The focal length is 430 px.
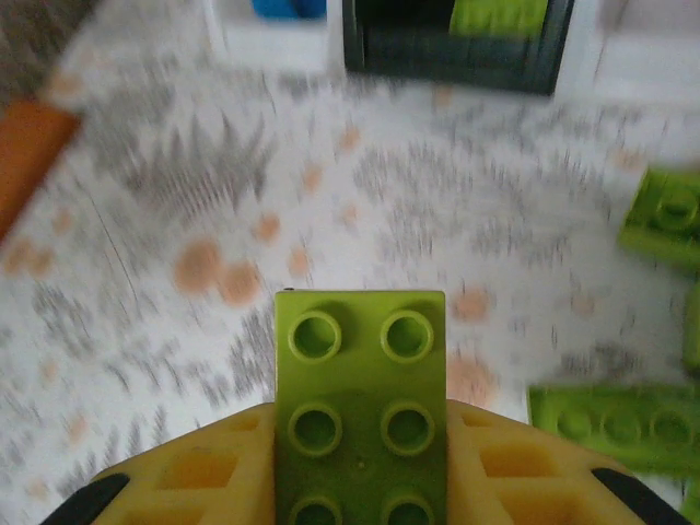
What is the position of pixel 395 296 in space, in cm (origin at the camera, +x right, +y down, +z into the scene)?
(0.8, 0.6, 7.9)

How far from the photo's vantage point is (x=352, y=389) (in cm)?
7.7

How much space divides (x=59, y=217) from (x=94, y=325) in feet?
0.434

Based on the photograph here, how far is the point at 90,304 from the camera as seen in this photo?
31.8 cm

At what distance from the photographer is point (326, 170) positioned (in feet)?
0.902

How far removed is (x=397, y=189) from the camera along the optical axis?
0.816 feet

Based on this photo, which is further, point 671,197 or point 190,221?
point 190,221

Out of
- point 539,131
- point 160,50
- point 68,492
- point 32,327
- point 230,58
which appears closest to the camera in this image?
point 539,131

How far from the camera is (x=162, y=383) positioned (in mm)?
264

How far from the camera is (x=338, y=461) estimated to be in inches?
3.02

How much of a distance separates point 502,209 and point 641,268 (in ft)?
0.220

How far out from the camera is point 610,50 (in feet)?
0.589

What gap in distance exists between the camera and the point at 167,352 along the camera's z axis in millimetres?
271

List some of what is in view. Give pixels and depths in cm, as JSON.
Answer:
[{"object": "black rectangular bin", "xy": [459, 49], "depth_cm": 21.7}, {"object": "lime green rectangular plastic brick", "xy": [360, 345], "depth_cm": 7.8}]

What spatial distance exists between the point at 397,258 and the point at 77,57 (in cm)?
48.1

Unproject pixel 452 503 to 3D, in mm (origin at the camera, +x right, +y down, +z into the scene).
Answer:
(15, 37, 65)

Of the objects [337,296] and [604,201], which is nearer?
[337,296]

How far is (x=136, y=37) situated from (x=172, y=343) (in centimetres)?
35.3
